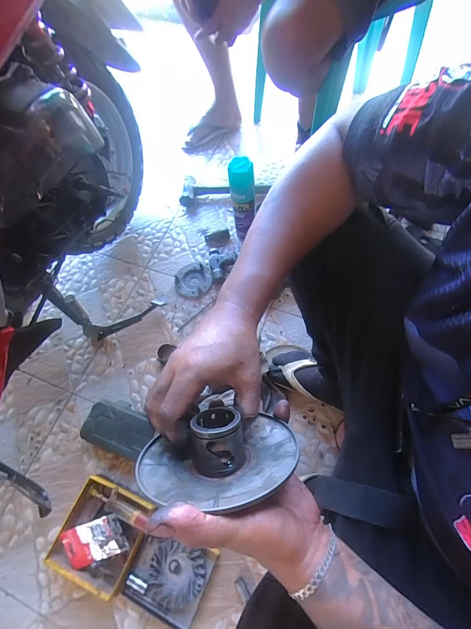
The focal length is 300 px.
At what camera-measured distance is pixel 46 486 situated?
2.303ft

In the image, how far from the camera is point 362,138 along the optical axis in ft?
0.93

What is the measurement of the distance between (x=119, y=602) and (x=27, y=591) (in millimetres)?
206

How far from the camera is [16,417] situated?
78.6 cm

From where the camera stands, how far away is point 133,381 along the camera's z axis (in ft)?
2.60

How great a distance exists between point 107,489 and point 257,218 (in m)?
0.66

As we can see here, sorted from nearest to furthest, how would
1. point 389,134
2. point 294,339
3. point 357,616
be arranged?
point 357,616 → point 389,134 → point 294,339

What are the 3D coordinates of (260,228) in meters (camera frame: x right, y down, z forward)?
(0.027, -0.090, 0.324)

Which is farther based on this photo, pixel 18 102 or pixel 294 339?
pixel 294 339

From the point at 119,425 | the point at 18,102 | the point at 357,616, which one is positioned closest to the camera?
the point at 357,616

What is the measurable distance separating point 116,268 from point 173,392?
788 millimetres

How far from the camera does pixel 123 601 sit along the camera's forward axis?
59.0 centimetres

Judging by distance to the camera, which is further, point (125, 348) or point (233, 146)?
point (233, 146)

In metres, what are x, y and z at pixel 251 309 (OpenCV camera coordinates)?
(0.017, -0.004, 0.305)

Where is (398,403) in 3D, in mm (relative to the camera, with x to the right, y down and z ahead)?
(183, 100, 326)

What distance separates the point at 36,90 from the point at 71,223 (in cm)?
25.3

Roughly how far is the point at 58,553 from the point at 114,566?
12.1cm

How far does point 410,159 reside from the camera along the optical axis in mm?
253

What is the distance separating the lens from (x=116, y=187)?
0.87m

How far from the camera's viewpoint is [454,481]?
0.26m

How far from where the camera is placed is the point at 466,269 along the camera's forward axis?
0.735ft

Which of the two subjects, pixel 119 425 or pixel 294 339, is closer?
pixel 119 425

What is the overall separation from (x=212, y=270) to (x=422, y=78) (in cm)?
80.9
